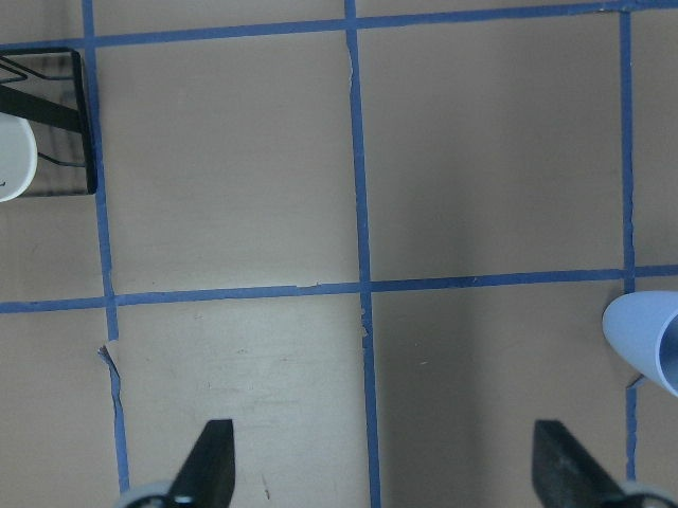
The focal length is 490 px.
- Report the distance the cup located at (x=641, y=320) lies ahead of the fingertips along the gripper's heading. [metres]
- Around 0.221 m forward.
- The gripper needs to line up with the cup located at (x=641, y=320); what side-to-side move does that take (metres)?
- Something like 0.218 m right.
